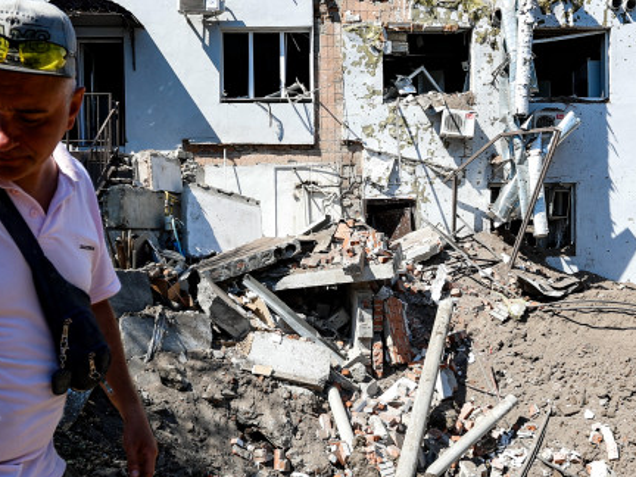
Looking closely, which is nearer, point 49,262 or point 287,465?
point 49,262

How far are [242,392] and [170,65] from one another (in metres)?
8.51

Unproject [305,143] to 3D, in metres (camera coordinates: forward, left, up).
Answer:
(14.88, 0.26, 1.79)

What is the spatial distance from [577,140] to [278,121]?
19.0ft

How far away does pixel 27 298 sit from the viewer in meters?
1.76

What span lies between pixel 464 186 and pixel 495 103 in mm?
1732

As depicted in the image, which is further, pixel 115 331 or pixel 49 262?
pixel 115 331

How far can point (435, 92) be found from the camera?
1516 centimetres

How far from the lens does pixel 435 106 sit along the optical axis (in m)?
14.9

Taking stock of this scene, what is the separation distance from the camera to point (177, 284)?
30.5ft

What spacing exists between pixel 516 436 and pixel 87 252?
24.0ft

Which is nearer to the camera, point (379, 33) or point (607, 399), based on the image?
point (607, 399)

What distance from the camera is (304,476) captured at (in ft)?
24.5

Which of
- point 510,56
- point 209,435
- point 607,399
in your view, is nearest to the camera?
point 209,435

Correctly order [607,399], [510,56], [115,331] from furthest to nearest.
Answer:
1. [510,56]
2. [607,399]
3. [115,331]

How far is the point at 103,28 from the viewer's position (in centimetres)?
1466

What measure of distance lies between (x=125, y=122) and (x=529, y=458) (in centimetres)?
994

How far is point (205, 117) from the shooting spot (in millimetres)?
14760

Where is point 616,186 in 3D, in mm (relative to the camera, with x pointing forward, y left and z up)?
(15336, -5757, 976)

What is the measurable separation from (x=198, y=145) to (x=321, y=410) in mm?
7667

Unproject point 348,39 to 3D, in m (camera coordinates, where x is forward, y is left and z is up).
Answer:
(15.03, -0.55, 3.76)

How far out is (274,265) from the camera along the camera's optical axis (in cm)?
993

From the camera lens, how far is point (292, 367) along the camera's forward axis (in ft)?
27.9
